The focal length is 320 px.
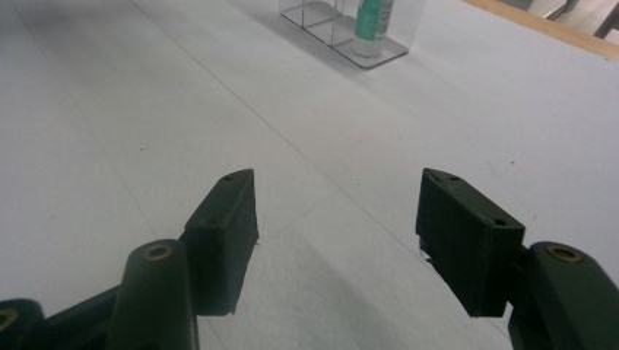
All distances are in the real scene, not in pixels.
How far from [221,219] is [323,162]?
127 millimetres

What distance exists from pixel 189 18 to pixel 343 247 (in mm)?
272

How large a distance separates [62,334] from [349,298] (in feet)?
0.36

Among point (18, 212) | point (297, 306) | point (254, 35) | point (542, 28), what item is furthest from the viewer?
point (542, 28)

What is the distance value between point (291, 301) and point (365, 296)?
0.111 feet

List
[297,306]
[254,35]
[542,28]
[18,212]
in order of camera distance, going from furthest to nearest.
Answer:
[542,28] > [254,35] > [18,212] > [297,306]

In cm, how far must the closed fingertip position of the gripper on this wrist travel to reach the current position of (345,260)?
5.6

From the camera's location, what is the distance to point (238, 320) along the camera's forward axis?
13.5cm

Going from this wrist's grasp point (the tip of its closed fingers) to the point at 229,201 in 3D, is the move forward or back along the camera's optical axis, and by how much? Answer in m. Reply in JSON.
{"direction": "back", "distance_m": 0.032}

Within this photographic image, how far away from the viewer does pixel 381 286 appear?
0.15m

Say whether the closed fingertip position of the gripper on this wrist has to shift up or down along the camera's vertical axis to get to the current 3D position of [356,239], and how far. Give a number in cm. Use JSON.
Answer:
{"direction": "down", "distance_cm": 2.7}

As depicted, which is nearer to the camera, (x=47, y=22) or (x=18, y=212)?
(x=18, y=212)

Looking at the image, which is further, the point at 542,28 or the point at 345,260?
the point at 542,28

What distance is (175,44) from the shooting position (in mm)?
273

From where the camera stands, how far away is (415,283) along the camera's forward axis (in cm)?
14.9

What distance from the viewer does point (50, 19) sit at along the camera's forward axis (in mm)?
291

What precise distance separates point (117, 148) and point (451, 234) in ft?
0.64

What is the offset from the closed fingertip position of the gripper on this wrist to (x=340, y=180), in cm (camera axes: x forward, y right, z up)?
(7.5, 1.0, 0.3)

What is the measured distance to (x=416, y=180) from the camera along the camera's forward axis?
189mm

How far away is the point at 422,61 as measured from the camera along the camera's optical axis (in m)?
0.27

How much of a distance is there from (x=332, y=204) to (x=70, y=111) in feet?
0.62

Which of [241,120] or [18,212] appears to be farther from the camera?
[241,120]

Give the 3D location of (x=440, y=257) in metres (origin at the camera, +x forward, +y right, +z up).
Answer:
(0.087, 0.036, -0.023)

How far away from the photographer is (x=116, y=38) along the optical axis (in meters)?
0.28

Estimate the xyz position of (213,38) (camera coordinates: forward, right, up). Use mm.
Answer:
(283, -85, 122)

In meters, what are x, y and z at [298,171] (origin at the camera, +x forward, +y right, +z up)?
(0.189, -0.006, 0.002)

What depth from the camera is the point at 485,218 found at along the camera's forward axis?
7.1 centimetres
